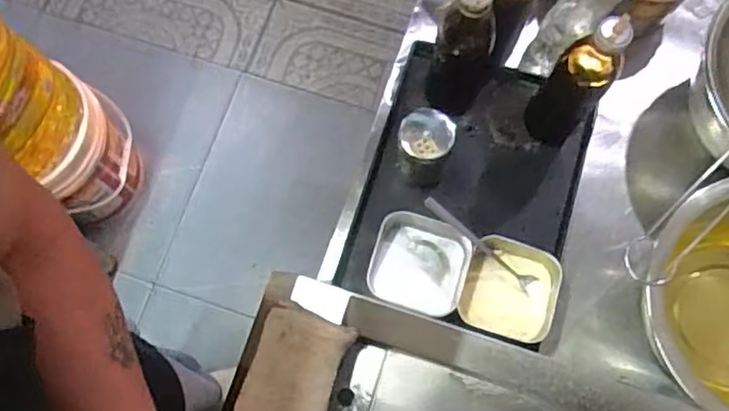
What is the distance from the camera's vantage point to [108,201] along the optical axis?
142.9cm

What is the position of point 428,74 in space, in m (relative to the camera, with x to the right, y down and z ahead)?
(0.088, -0.179, 0.868)

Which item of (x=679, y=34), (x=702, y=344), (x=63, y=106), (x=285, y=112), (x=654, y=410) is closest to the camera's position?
(x=654, y=410)

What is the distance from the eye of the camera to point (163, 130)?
177.7 centimetres

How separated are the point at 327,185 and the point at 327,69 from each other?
31.3cm

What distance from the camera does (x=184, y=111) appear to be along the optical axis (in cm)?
175.0

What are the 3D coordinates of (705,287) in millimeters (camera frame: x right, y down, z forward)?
(405, 97, 751)

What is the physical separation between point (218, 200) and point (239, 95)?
300mm

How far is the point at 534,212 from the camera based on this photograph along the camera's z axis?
31.10 inches

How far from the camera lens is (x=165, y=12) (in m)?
1.65

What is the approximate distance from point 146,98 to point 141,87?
0.03 meters

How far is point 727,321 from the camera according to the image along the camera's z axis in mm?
734

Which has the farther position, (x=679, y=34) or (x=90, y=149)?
(x=90, y=149)

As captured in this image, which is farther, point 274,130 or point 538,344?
point 274,130

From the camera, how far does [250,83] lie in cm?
166.5

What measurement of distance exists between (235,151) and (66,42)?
53.9cm

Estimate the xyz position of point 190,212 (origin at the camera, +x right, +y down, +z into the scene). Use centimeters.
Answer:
(-49.4, 1.9, 180.2)

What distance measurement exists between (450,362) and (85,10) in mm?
1446

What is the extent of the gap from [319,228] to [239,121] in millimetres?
373

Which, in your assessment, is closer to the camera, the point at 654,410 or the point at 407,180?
the point at 654,410

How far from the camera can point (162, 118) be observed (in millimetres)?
1771

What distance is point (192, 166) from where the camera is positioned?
70.66 inches

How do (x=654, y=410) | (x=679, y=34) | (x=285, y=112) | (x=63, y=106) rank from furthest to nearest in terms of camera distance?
(x=285, y=112)
(x=63, y=106)
(x=679, y=34)
(x=654, y=410)
